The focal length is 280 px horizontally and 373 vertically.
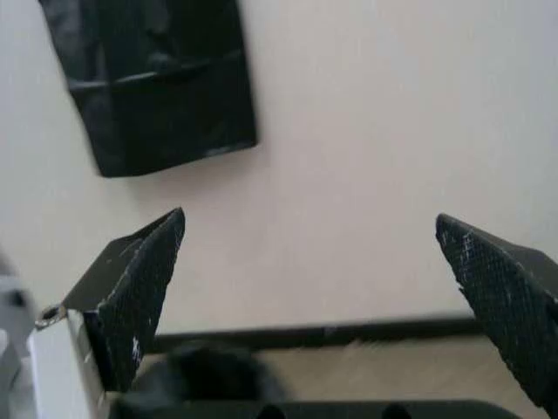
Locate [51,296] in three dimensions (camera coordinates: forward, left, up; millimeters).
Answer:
(734, 581, -166)

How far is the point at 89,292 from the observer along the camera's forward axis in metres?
0.072

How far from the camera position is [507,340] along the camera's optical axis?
8.3 cm

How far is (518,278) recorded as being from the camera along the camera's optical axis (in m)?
0.078

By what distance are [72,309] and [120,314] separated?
0.035ft

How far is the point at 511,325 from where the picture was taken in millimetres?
81

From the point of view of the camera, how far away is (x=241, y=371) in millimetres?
352

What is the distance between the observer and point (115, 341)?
7.2 cm

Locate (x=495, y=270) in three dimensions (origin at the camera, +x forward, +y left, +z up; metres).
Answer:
(0.086, -0.069, -0.014)

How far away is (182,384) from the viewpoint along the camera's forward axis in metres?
0.365

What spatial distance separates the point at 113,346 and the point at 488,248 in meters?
0.111

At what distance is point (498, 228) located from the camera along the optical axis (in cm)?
51.6

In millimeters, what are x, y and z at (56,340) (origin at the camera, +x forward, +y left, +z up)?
(62, 48, -21)

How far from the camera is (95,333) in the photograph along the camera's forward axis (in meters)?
0.068
